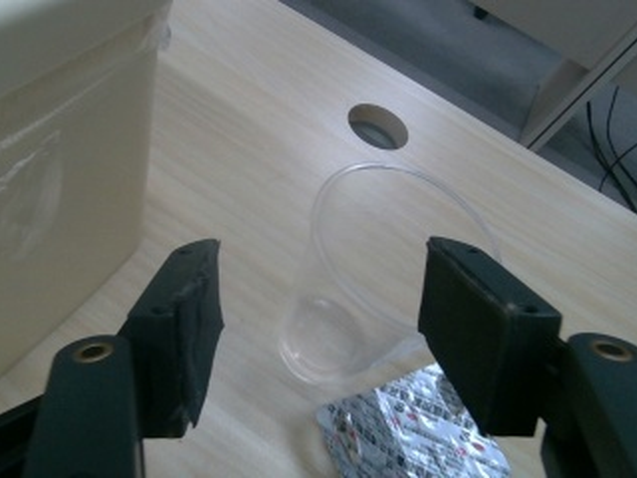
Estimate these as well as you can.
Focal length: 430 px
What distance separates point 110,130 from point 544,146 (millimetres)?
1741 millimetres.
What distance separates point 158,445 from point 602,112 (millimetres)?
2192 millimetres.
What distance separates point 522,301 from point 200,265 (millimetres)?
58 millimetres.
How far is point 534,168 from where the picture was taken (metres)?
0.371 metres.
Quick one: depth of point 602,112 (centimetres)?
188.0 centimetres.
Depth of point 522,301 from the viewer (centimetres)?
7.5 centimetres.
